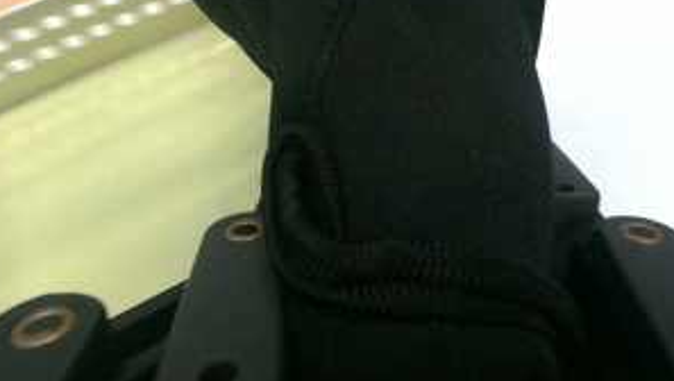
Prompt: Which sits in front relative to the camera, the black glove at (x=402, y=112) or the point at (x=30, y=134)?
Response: the black glove at (x=402, y=112)

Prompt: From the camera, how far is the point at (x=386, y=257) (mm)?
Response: 64 mm

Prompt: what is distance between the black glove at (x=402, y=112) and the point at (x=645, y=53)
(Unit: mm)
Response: 244 mm

